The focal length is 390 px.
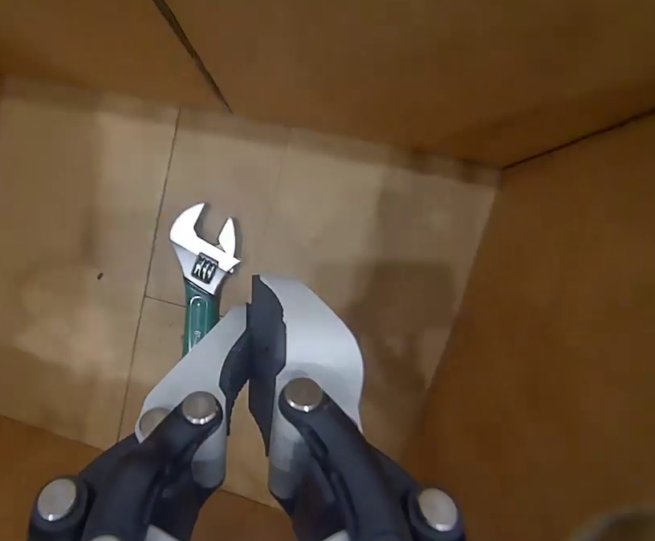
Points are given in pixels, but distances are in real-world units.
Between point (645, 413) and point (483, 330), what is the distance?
0.089 meters

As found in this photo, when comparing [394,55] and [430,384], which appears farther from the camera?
[430,384]

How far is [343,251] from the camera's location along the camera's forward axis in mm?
211

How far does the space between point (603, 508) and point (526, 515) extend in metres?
0.030

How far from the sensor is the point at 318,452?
0.070 metres

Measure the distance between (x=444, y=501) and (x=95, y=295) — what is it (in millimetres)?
222

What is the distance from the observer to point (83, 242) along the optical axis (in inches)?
8.30

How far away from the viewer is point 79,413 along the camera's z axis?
0.726ft

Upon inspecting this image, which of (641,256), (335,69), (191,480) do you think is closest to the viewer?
(191,480)

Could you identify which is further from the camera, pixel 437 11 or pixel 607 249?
pixel 607 249

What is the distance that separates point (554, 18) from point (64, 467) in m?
0.292

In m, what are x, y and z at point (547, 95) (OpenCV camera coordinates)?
(0.062, -0.049, 0.120)

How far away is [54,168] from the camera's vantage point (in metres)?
0.205

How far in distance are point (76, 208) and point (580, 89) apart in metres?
0.236

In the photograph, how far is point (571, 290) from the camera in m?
0.128

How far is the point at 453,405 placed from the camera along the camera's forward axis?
0.604 feet

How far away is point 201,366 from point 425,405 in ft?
0.520

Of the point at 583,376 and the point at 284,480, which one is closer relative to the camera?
the point at 284,480

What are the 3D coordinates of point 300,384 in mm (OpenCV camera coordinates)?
(-6, 23, 76)

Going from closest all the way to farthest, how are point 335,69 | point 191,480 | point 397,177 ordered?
1. point 191,480
2. point 335,69
3. point 397,177

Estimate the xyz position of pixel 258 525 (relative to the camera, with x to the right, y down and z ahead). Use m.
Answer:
(-0.040, 0.153, 0.214)

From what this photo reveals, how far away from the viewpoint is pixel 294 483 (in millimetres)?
79

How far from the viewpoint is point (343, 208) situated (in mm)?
209
